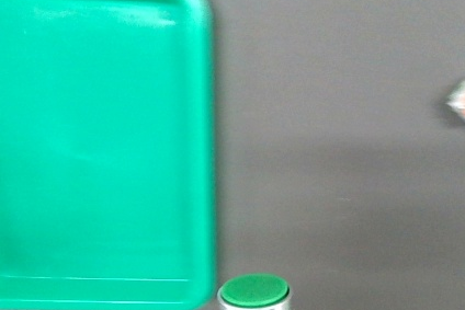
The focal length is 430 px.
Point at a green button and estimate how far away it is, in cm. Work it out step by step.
Location: (252, 290)
Edge pixels: (220, 291), (288, 291)
Apparent span = 288 − 220 = 68 px
True span ≈ 2.4 cm
Distance = focal length × true span ÷ apparent span = 430 × 2.4 ÷ 68 = 15.2 cm
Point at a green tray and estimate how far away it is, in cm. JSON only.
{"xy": [72, 168], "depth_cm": 42.5}
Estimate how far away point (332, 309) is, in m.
0.504
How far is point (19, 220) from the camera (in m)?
0.443
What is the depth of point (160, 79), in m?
0.397
